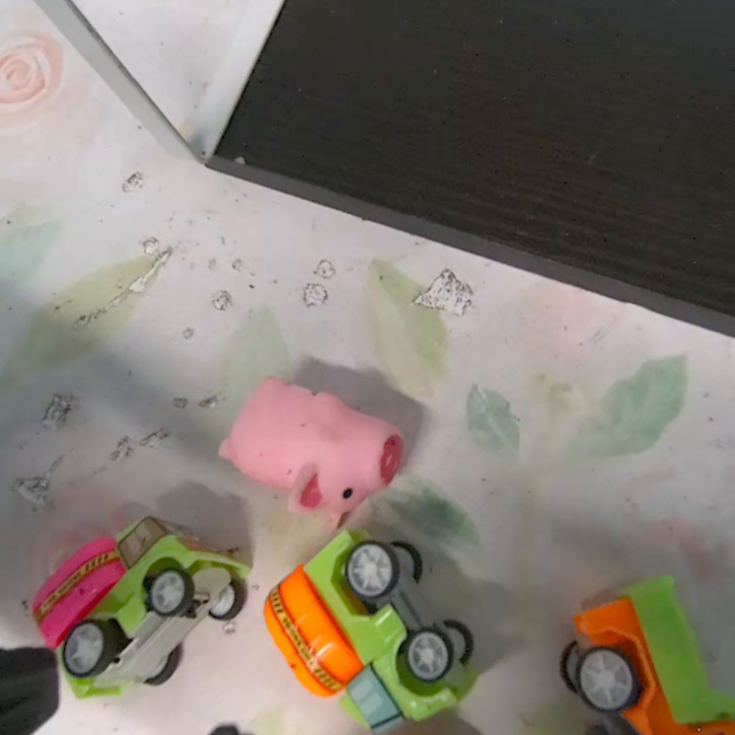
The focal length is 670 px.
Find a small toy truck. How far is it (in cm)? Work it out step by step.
Location: (369, 649)
Edge pixels: (300, 681), (422, 603)
Span in the image = sqrt((422 - 300)^2 + (681 - 603)^2) = 145 px
Physical span: about 3.4 cm
Distance = focal length * physical span / span in the image = 670 * 3.4 / 145 = 15.7 cm
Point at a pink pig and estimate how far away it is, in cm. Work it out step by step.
Location: (310, 448)
Edge pixels: (244, 407), (381, 489)
Span in the image = sqrt((381 - 244)^2 + (489 - 407)^2) = 160 px
Physical span: about 4.2 cm
Distance = focal length * physical span / span in the image = 670 * 4.2 / 160 = 17.6 cm
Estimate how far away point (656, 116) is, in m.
0.194
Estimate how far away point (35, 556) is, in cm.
20.5
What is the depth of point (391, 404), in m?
0.197
